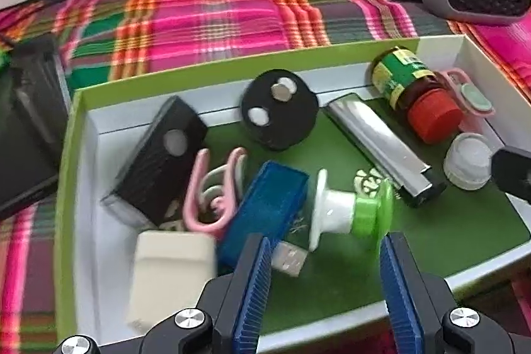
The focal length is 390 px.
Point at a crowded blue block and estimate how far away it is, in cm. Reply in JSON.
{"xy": [263, 210], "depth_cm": 15.9}
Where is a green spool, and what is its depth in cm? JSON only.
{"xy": [352, 210], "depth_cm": 14.9}
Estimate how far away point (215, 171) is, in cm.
17.2
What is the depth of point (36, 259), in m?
0.144
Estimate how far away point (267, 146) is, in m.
0.192
